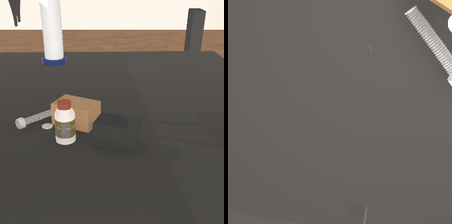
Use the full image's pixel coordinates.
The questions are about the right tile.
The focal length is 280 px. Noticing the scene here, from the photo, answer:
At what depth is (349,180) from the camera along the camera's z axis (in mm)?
380

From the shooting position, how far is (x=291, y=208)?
42.4 cm

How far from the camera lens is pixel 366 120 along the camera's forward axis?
34.0cm

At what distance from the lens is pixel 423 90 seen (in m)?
0.312

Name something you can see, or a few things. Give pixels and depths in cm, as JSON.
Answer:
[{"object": "bolt", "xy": [432, 40], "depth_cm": 27.2}]

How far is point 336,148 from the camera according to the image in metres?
0.364

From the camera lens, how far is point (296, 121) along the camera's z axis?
36.0 centimetres
